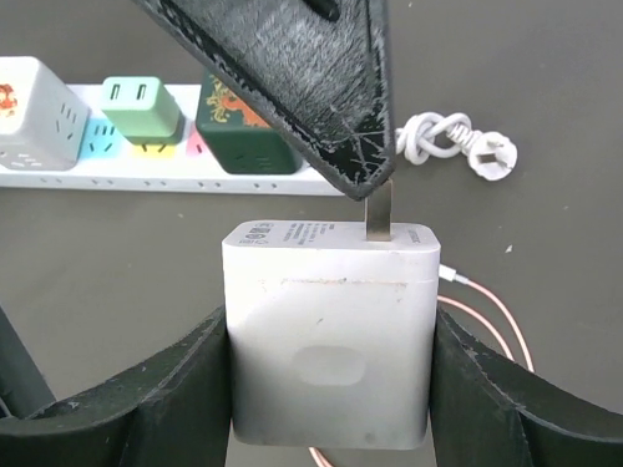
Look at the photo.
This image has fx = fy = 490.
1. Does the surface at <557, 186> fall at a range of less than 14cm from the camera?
No
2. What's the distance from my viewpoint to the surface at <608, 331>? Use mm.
298mm
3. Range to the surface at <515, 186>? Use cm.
34.3cm
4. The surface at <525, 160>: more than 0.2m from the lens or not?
Yes
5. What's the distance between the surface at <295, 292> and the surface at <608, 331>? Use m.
0.269m
